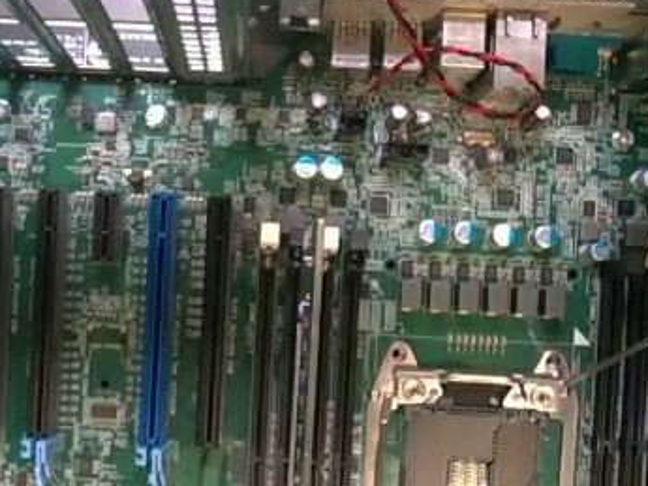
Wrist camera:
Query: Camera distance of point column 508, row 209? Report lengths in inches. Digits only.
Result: 11.2
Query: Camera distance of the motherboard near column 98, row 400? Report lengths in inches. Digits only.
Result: 10.3
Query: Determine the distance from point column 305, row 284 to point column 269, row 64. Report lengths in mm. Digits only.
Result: 83
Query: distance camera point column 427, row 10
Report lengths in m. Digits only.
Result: 0.259
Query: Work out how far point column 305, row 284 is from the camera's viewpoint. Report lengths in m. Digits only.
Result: 0.271
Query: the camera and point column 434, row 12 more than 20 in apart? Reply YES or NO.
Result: NO
